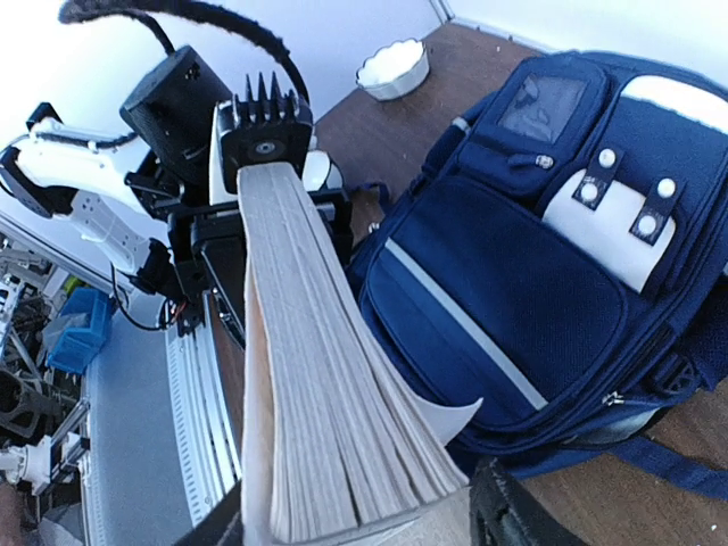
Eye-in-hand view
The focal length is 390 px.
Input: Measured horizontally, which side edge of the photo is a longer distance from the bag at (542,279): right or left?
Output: Left
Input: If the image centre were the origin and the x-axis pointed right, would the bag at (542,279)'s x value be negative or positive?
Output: Positive
